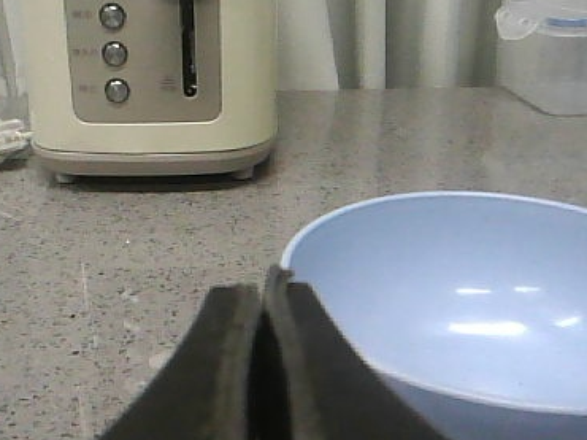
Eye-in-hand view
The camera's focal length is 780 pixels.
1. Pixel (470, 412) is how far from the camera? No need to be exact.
19 cm
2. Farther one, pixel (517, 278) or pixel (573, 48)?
Pixel (573, 48)
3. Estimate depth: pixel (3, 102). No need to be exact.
65 cm
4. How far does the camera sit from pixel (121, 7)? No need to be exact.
40 cm
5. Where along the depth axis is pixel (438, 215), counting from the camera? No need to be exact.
30 cm
